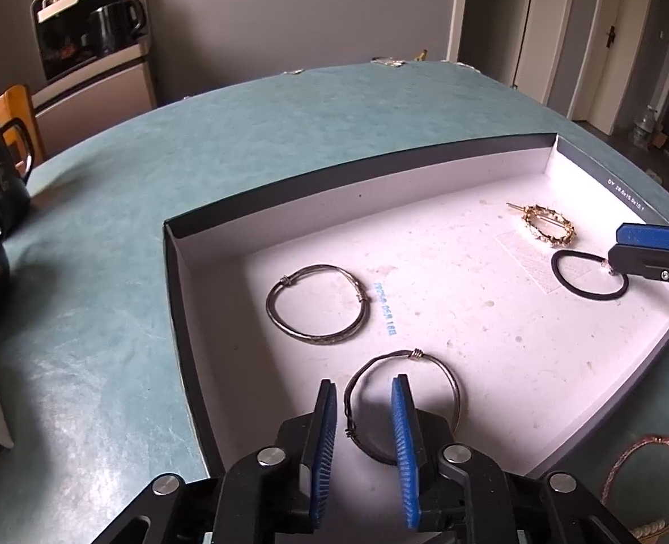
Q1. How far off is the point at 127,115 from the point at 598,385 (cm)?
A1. Approximately 109.7 centimetres.

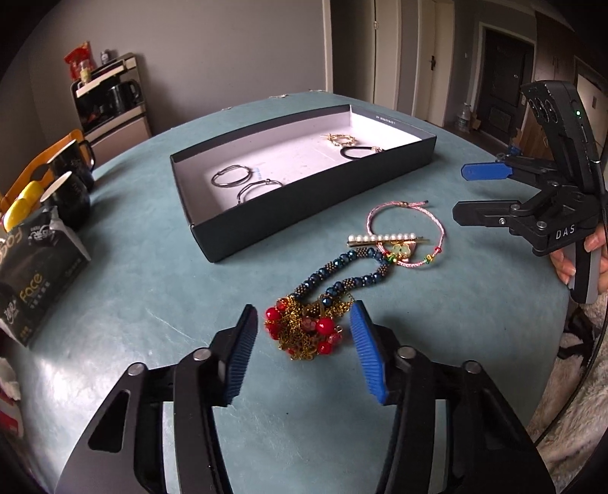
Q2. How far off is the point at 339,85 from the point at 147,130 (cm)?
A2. Approximately 195.7 centimetres.

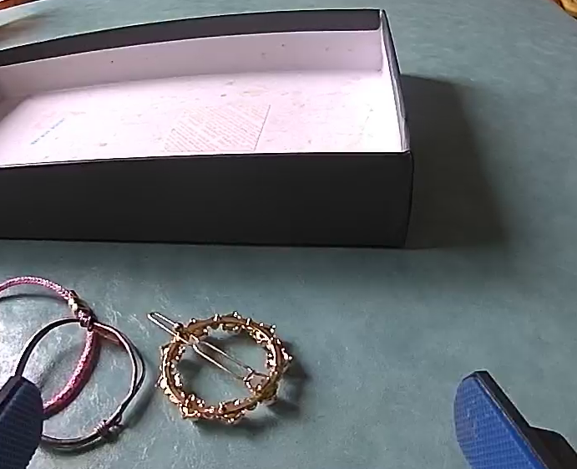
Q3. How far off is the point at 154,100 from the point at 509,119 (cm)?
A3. Approximately 21.1 centimetres.

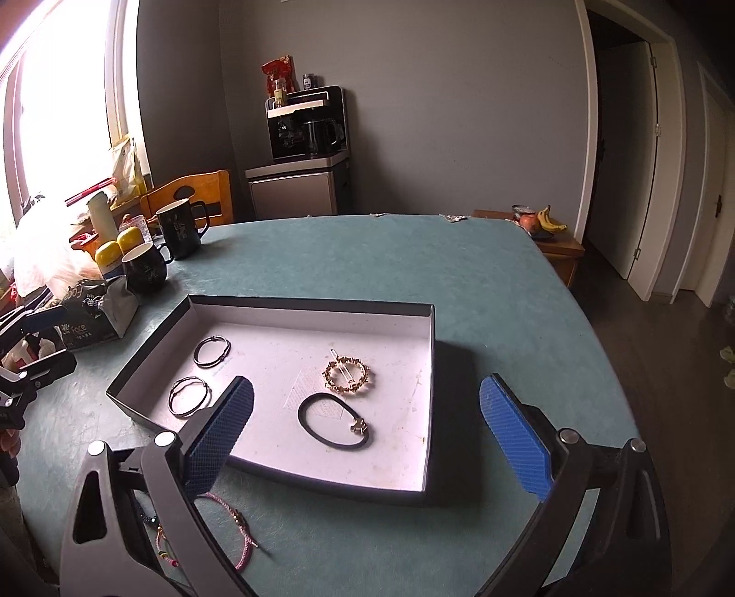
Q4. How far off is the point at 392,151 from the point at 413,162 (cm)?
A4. Approximately 11.7 centimetres.

